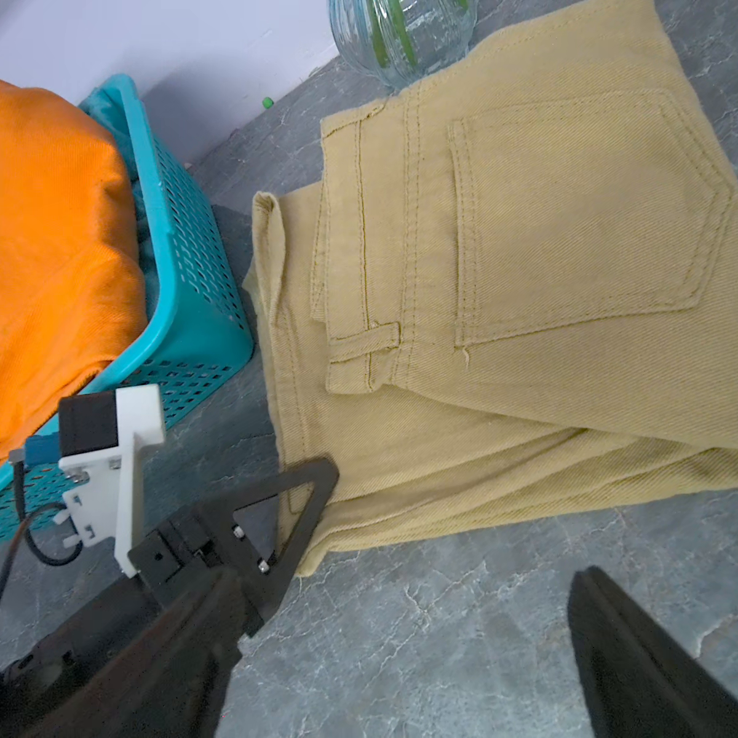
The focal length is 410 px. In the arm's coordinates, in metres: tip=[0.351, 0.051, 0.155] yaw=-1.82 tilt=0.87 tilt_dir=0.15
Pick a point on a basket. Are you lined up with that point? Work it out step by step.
Basket: pixel (194, 347)
Where the gripper would land if lowered straight down: (513, 550)
Offset right in the picture ≈ -0.180 m
Offset up in the picture ≈ 0.112 m
Picture right, in the arm's axes = (cos(yaw), sin(yaw)) = (cos(-1.82), sin(-1.82)) = (-0.247, -0.969)
Picture up, in the arm's axes = (-sin(yaw), cos(yaw)) = (0.969, -0.247)
Move = offset right * picture right + offset up * picture up = -0.180 * (-0.247, -0.969) + 0.112 * (0.969, -0.247) = (0.153, 0.147) m
Goal = tip + move = (0.351, 0.051) + (0.153, 0.147) = (0.504, 0.198) m
Distance to move = sqrt(0.153^2 + 0.147^2) = 0.212 m
Lined up (within 0.02 m)? 0.212 >= 0.02, so no
